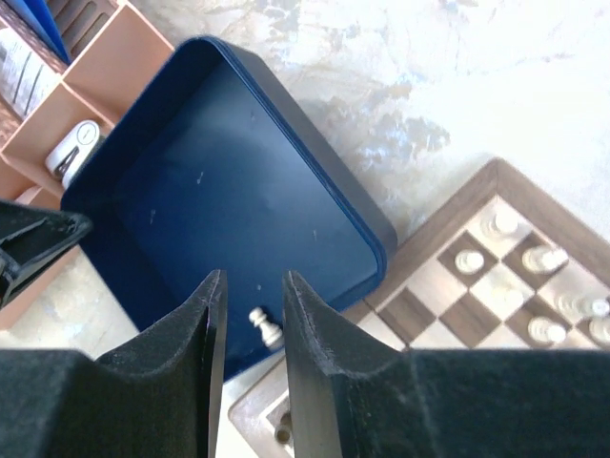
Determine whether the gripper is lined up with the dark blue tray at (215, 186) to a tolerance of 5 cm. No
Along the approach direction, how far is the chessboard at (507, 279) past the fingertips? 7.4 cm
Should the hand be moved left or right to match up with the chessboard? Right
